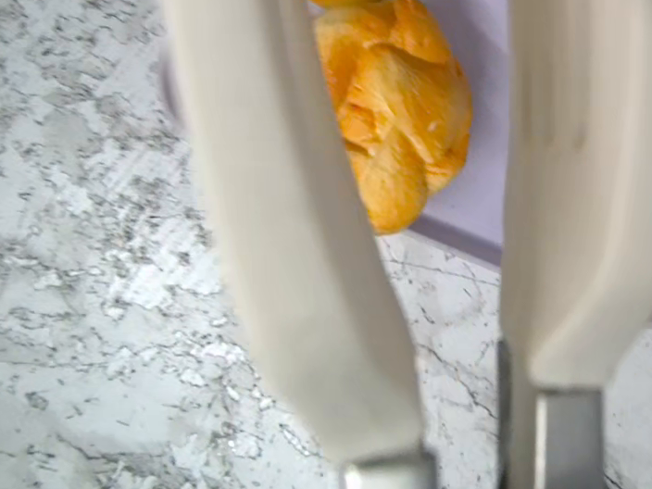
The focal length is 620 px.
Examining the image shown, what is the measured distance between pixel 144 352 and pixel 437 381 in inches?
5.36

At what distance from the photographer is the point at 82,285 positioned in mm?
335

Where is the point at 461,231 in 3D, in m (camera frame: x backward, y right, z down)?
(-0.286, 0.064, -0.005)

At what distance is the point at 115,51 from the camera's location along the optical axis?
1.045ft

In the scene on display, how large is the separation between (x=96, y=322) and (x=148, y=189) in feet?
0.20

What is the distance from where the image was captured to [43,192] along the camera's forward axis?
33.5 cm

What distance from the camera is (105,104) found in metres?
0.32

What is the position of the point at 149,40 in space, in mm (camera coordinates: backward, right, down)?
(-314, -79, -92)

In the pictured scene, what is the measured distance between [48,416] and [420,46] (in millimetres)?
237

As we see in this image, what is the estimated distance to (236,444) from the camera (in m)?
0.33

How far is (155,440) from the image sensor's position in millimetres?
335

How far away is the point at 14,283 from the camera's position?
0.34m

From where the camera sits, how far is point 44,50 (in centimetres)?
32.7

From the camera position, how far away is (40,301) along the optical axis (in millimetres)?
341

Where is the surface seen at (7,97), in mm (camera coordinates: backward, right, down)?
(-334, -142, -68)
